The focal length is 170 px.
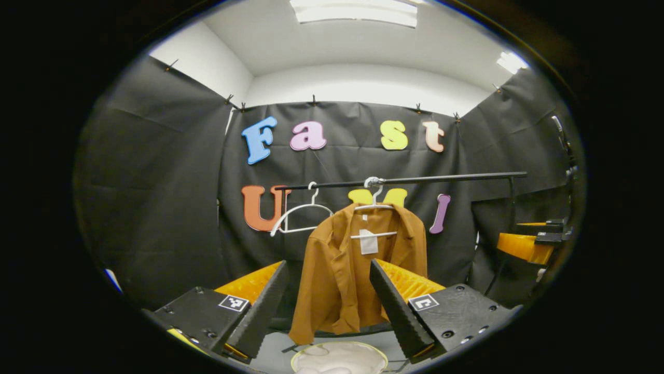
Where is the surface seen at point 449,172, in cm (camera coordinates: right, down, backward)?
(75.0, -13.8, -86.0)

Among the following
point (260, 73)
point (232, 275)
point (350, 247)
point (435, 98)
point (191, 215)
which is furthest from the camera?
point (260, 73)

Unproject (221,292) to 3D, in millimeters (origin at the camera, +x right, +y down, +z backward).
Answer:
(-76, 79, -74)

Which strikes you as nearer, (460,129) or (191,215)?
(191,215)

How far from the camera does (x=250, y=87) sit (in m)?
1.510

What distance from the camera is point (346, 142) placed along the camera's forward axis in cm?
93.5

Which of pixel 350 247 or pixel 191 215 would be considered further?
pixel 191 215

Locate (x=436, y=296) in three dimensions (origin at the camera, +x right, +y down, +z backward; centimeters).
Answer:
(6.3, 7.2, -6.5)

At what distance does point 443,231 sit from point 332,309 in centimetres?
80.5

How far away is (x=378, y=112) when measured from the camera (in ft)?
3.144

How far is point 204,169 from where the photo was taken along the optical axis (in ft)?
2.392

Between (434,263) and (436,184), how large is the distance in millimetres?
559

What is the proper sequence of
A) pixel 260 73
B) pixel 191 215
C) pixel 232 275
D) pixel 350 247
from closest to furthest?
pixel 350 247 < pixel 191 215 < pixel 232 275 < pixel 260 73

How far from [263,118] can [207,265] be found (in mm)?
1099

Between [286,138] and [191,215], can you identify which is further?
[286,138]

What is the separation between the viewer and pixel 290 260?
2.699ft

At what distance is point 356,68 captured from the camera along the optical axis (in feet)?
4.868

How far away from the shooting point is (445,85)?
1162mm

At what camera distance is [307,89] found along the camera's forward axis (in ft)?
4.833

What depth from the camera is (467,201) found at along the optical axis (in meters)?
0.774

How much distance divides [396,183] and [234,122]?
3.682 feet

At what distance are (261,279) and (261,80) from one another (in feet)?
7.695

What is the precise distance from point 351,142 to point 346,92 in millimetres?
983
